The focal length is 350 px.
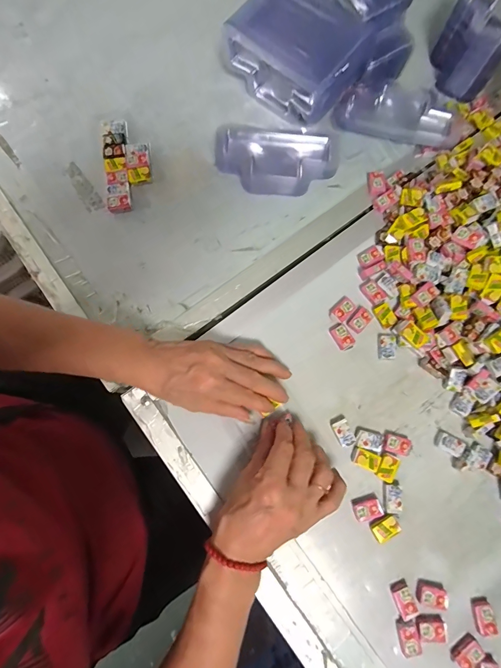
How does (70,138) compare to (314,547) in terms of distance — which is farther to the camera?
(70,138)

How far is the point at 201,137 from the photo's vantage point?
0.43 meters

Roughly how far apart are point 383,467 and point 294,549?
0.12 m

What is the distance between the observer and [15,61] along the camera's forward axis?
17.32 inches

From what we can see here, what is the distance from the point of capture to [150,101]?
42.9 centimetres

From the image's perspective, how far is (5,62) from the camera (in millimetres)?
440

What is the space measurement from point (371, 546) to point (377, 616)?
0.201 ft

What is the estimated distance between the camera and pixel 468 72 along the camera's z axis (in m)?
0.42

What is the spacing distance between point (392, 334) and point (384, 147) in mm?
236

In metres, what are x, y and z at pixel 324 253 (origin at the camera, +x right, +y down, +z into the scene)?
(0.085, -0.091, 0.397)

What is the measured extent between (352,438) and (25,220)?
0.44 metres

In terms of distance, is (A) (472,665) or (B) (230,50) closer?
(A) (472,665)

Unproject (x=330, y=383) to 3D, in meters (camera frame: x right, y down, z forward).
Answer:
(0.085, 0.052, 0.370)

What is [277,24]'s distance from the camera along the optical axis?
38.3 cm

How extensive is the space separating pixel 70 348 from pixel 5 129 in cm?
33.0

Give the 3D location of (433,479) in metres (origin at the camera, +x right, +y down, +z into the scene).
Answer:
(0.187, 0.148, 0.355)

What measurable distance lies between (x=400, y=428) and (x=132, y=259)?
34.4 cm

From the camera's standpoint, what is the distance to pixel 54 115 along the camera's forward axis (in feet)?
1.41

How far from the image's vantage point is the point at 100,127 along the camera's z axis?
16.31 inches

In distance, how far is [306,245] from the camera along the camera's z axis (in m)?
0.40
